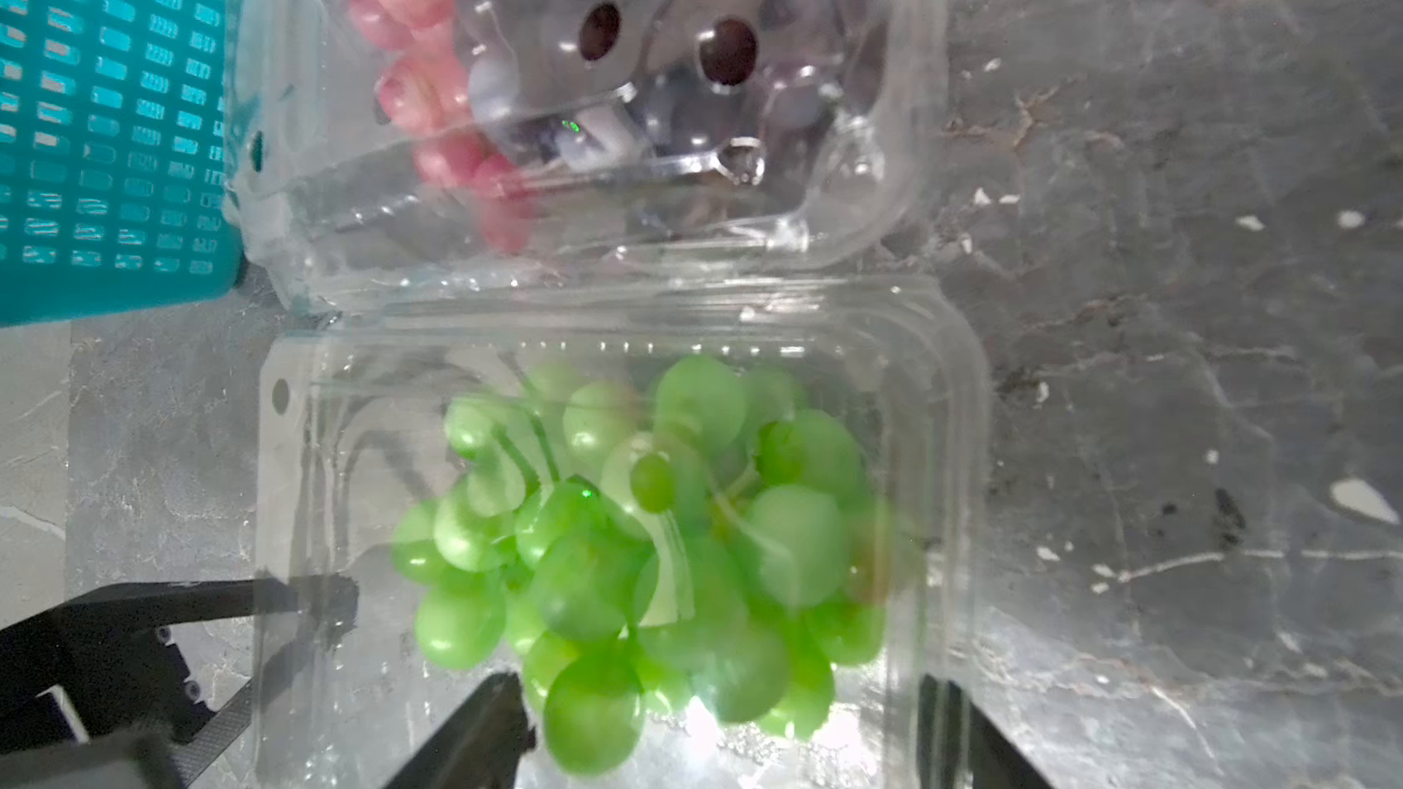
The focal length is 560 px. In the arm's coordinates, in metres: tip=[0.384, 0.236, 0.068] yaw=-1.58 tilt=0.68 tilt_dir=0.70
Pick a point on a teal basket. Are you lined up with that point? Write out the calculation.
Teal basket: at (97, 230)
Going straight down, the gripper lands at: (832, 601)
Gap right in the image ≈ -0.294 m
Gap up in the image ≈ 0.114 m
Image right, in the arm's axes = (cos(yaw), sin(yaw)) = (cos(-1.58), sin(-1.58)) = (-0.009, -1.000)
Image up, in the arm's axes = (-sin(yaw), cos(yaw)) = (1.000, -0.009)
Move = gap right · image right + gap up · image up = -0.294 · (-0.009, -1.000) + 0.114 · (1.000, -0.009) = (0.117, 0.293) m
Goal = tip + move = (0.384, 0.236) + (0.117, 0.293) = (0.501, 0.529) m
Length of the move = √(0.117² + 0.293²) = 0.315 m
Lined up (within 0.02 m)? 0.315 ≥ 0.02, so no
